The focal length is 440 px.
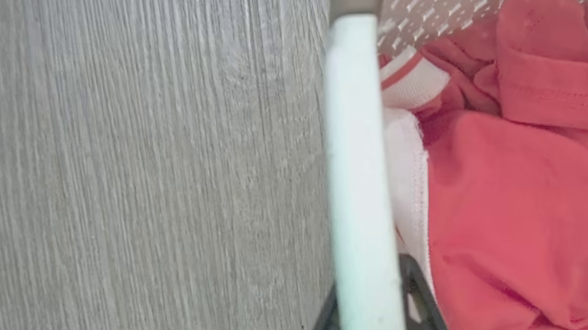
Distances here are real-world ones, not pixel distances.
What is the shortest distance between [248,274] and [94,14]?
151 mm

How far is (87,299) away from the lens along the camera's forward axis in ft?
0.775

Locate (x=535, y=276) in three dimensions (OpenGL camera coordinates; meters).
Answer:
(0.108, -0.050, -0.176)

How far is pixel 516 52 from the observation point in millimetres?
181

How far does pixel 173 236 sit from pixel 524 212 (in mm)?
175

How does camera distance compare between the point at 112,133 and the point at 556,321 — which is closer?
the point at 556,321

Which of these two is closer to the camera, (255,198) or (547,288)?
(547,288)

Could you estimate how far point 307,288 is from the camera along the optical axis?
0.238 metres

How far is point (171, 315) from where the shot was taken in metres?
0.237

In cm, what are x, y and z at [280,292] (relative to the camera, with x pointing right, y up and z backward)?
(-0.8, -7.0, -23.8)

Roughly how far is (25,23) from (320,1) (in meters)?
0.145

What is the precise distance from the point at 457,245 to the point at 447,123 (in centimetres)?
5.7

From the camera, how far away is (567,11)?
18.4cm

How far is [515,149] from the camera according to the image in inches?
7.20

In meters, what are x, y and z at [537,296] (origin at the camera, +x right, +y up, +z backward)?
(0.109, -0.059, -0.174)

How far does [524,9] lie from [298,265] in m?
0.170

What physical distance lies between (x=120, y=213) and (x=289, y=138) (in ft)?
0.305

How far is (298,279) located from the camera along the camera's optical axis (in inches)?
9.40

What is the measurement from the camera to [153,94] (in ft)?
0.808

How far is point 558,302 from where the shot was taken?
0.575ft

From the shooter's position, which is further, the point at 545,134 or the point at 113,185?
the point at 113,185
